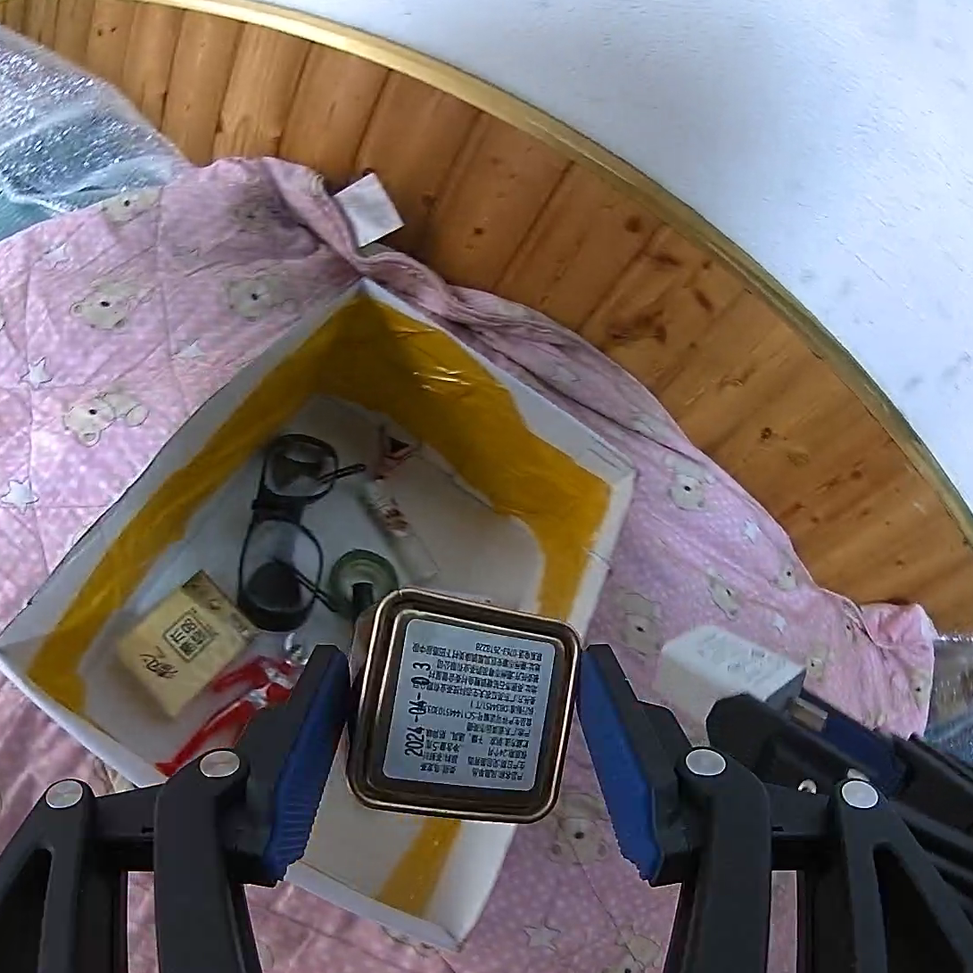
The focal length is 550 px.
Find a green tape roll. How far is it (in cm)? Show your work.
Position in the image: (364, 576)
Endpoints: (331, 599), (387, 559)
Apparent size = sqrt((387 - 331)^2 + (599 - 559)^2) = 69 px
Actual size ≈ 4.6 cm
Depth = focal length * actual size / apparent size = 550 * 4.6 / 69 = 36.7 cm
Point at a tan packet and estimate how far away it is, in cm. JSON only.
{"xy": [185, 652], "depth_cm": 26.8}
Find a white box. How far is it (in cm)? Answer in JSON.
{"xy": [605, 527], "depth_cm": 33.1}
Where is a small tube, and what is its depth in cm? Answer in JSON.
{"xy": [399, 527], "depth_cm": 38.2}
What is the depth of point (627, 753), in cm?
8.2
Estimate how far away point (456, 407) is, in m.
0.37
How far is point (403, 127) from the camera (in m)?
0.40
